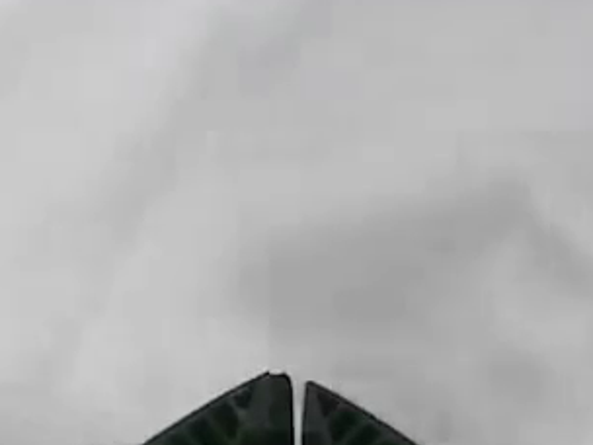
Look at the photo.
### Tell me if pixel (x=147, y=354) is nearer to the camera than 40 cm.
yes

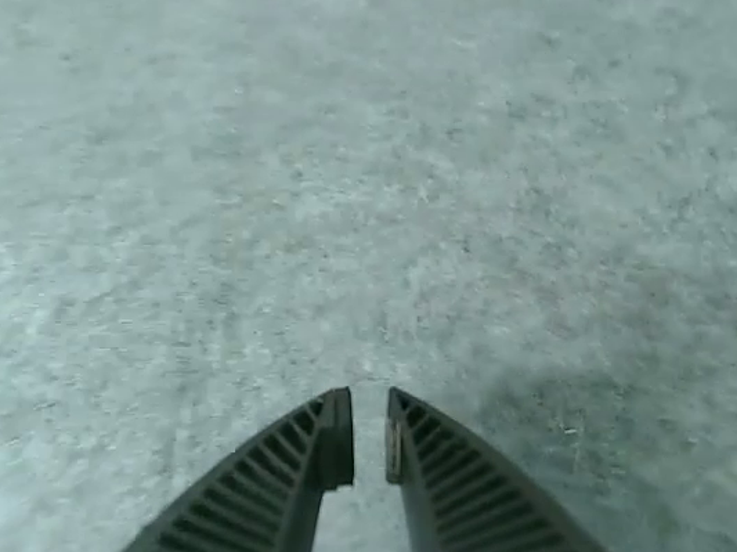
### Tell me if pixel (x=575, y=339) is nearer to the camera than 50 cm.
yes

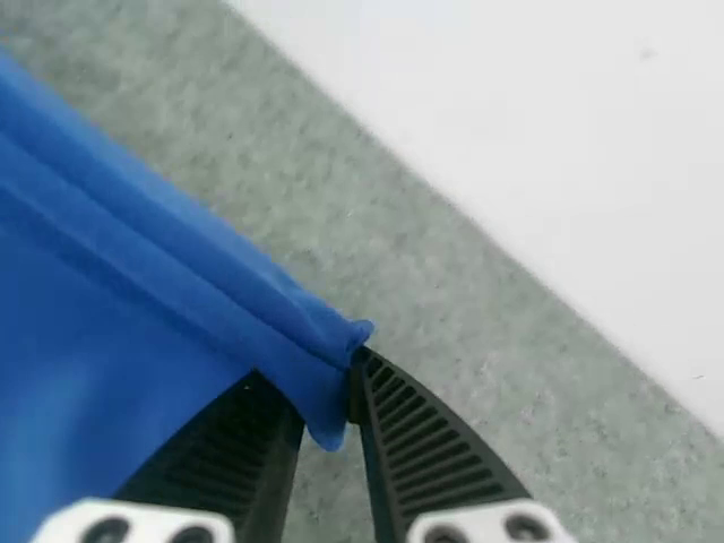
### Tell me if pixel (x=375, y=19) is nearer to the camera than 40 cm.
yes

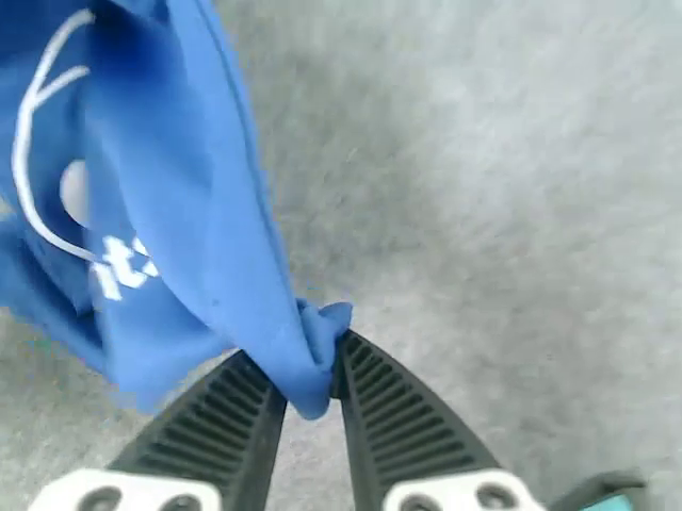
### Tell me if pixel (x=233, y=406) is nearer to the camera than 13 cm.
yes

